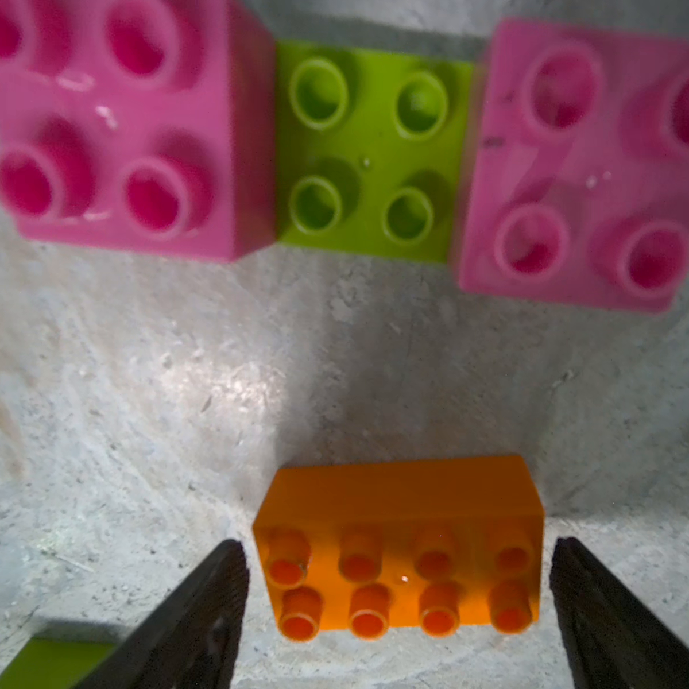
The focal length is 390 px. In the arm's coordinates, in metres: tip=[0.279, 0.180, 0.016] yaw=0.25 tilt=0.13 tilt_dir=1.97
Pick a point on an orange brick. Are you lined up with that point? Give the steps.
Orange brick: at (399, 556)
Where the gripper would land: (395, 561)
Error right in the image ≈ 0.002 m
Error up in the image ≈ 0.008 m
Image right, in the arm's axes = (cos(yaw), sin(yaw)) = (cos(0.25), sin(0.25)) = (0.969, 0.247)
Image up, in the arm's axes = (-sin(yaw), cos(yaw)) = (-0.247, 0.969)
Move = error right * image right + error up * image up = 0.002 * (0.969, 0.247) + 0.008 * (-0.247, 0.969) = (0.000, 0.008) m
Target = tip + move = (0.279, 0.180) + (0.000, 0.008) = (0.279, 0.188) m
Distance to move = sqrt(0.000^2 + 0.008^2) = 0.008 m
Lined up (within 0.02 m)? 0.008 < 0.02, so yes
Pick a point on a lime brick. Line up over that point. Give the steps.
Lime brick: at (372, 155)
Where the gripper would land: (395, 561)
Error right in the image ≈ -0.004 m
Error up in the image ≈ 0.085 m
Image right, in the arm's axes = (cos(yaw), sin(yaw)) = (cos(0.25), sin(0.25)) = (0.969, 0.247)
Image up, in the arm's axes = (-sin(yaw), cos(yaw)) = (-0.247, 0.969)
Move = error right * image right + error up * image up = -0.004 * (0.969, 0.247) + 0.085 * (-0.247, 0.969) = (-0.025, 0.081) m
Target = tip + move = (0.279, 0.180) + (-0.025, 0.081) = (0.254, 0.261) m
Distance to move = sqrt((-0.025)^2 + 0.081^2) = 0.085 m
Lined up to begin with (within 0.02 m)? 0.085 >= 0.02, so no
